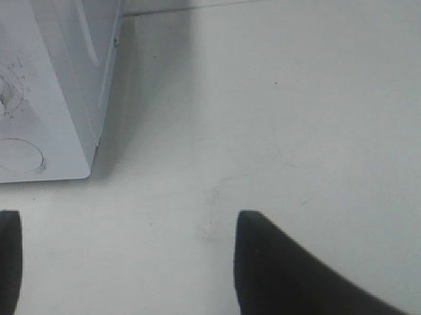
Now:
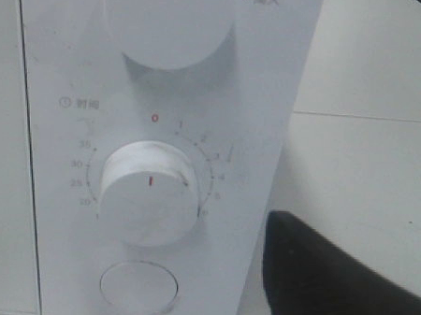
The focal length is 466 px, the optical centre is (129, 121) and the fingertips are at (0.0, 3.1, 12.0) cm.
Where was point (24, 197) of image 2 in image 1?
out of view
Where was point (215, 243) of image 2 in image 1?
[45, 119]
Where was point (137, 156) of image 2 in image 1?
out of view
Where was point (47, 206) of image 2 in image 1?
out of view
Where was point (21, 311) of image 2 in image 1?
out of view
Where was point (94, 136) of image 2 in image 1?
out of view
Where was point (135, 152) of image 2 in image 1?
out of view
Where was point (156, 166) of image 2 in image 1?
out of view
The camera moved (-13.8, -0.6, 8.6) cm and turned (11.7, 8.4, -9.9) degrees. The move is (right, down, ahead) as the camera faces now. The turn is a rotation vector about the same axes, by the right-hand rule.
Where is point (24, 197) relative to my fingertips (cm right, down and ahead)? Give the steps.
Same point in image 1: out of view, so can't triangulate
Depth by eye ≈ 19.3 cm
Right of the camera = (x - centre x) * depth / focal length = (24 - 129) * 19.3 / 466 = -4.3 cm
Down from the camera = (y - centre y) * depth / focal length = (197 - 121) * 19.3 / 466 = 3.1 cm
From the fingertips = (right, down, depth) - fingertips = (-4.3, 3.1, 19.3) - (0.0, 3.1, 12.0) = (-4.3, 0.0, 7.3) cm
Between the fingers? no
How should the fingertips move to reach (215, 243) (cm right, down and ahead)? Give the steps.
Same point in image 1: (45, 119)
Lens distortion: small
With the camera's turn undone = (45, 119) rotated by (-11.7, -8.4, 9.9) degrees = (-37, 195)
Parallax in x = -37 - 215 = -252 px
Pixels from centre = -37 - 129 = -166 px
Depth = (focal length * move right - pixels from centre * move ahead) / parallax = (466 * (-13.8) - (-166) * 8.6) / (-252) = (-6430.8 - (-1427.6)) / (-252) = -5003.2 / (-252) = 19.9 cm
Right of the camera = (x - centre x) * depth / focal length = (215 - 129) * 19.9 / 466 = 3.7 cm
Down from the camera = (y - centre y) * depth / focal length = (243 - 121) * 19.9 / 466 = 5.2 cm
From the fingertips = (right, down, depth) - fingertips = (3.7, 5.2, 19.9) - (0.0, 3.1, 12.0) = (3.7, 2.1, 7.9) cm
Between the fingers? no
